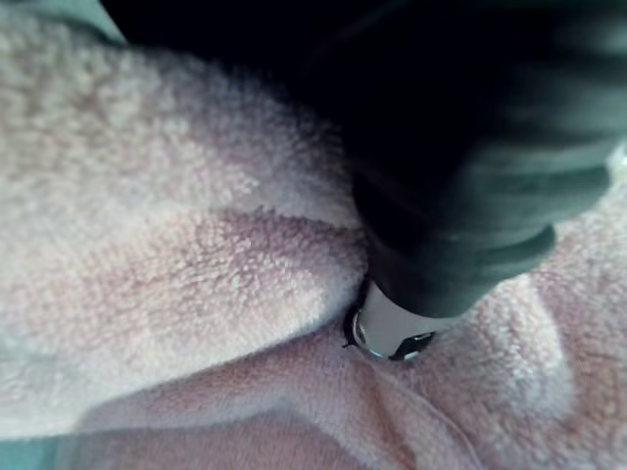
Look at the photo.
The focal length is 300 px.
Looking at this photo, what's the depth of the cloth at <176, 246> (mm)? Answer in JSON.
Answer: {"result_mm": 73}
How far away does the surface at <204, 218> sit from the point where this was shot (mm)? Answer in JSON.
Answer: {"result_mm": 74}
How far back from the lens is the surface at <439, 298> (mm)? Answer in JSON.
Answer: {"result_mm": 72}
